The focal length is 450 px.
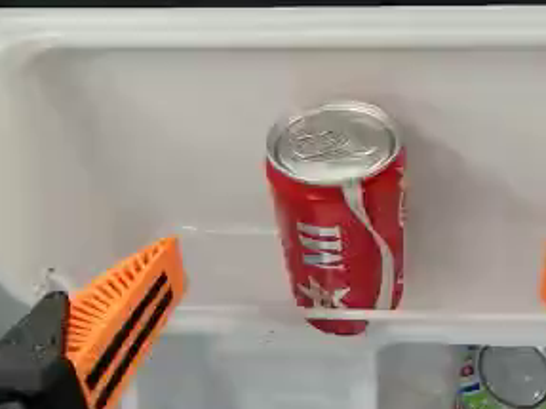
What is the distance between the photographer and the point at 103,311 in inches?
5.97

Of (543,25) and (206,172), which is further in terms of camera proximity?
(206,172)

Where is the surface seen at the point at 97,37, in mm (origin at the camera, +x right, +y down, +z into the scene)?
(-71, -70, 200)

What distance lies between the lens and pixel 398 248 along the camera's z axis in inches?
7.74

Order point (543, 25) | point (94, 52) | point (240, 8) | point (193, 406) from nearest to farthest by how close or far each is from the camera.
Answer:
point (543, 25), point (240, 8), point (94, 52), point (193, 406)

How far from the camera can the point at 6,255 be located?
0.711 ft

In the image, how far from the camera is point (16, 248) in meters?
0.22

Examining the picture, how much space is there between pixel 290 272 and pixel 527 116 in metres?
0.13

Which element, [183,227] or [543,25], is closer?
[543,25]

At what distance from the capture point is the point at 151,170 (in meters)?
0.26

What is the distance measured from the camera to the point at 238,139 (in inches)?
9.02

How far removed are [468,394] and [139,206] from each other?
0.769 ft

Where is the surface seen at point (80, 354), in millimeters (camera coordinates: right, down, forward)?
(-48, 38, 136)

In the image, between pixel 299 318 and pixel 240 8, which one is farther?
pixel 299 318

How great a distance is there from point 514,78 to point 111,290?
0.557 feet

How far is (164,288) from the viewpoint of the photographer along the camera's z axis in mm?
178

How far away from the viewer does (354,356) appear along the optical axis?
0.25 metres

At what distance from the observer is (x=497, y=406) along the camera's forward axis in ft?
0.90

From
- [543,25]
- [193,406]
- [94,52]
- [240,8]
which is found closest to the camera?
[543,25]

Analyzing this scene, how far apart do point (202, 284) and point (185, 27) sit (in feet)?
0.45

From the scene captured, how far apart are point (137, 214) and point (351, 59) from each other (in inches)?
6.10

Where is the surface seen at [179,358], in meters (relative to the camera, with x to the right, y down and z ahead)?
(-0.057, 0.099, 0.329)

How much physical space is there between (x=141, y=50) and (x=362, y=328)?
0.531 feet
